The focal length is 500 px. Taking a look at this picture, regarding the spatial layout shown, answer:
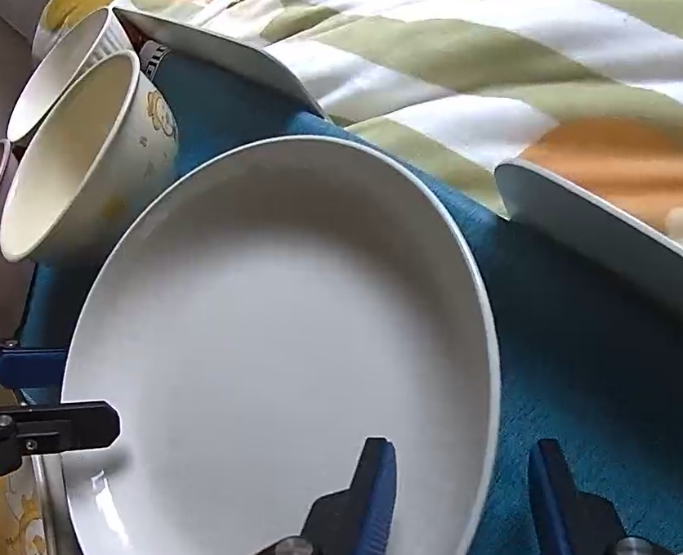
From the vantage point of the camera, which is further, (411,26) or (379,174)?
(411,26)

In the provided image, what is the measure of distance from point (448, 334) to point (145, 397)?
12.5 cm

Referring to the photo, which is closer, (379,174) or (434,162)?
(379,174)

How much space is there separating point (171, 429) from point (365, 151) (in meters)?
0.119

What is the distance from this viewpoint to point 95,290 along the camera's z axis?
191 millimetres

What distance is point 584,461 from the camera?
0.114 metres

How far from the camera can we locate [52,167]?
0.250m

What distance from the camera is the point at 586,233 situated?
0.393 ft

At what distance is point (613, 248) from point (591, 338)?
1.03 inches

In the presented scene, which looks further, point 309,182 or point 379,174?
point 309,182

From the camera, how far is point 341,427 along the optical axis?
141 mm

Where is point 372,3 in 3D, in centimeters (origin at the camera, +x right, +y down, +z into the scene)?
(2.0, -31.0, 51.0)

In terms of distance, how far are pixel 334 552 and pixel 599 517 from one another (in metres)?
0.049

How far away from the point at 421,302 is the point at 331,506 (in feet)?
0.214

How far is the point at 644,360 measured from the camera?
0.374 ft

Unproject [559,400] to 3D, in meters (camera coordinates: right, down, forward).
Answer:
(0.058, 0.033, 0.123)

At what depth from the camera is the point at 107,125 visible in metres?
0.250

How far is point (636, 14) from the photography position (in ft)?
1.083

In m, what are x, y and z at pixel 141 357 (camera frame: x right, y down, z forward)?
(-0.082, 0.030, 0.189)

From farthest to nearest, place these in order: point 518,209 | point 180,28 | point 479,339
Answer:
point 180,28 > point 518,209 > point 479,339

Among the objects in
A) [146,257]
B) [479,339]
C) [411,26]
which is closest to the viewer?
[479,339]

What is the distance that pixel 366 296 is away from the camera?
15.2 cm

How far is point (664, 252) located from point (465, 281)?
0.160 ft
